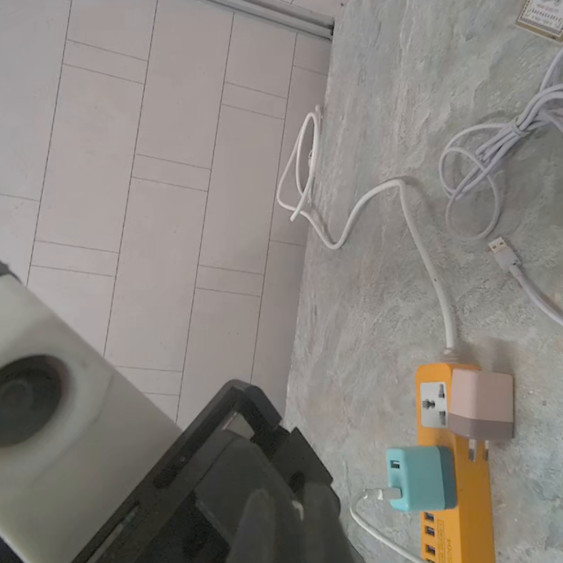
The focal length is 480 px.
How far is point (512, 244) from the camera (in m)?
0.385
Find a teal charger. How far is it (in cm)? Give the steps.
Location: (419, 466)
Endpoints: (388, 480), (455, 477)
Size in pixels = √((455 - 388)² + (480 - 477)²) = 67 px
Physical size ≈ 5.1 cm
Depth = focal length · physical size / size in pixels = 480 · 5.1 / 67 = 36.5 cm
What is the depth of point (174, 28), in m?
0.825
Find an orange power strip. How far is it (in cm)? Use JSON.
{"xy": [457, 531], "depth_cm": 35.8}
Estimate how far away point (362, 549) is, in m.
0.531
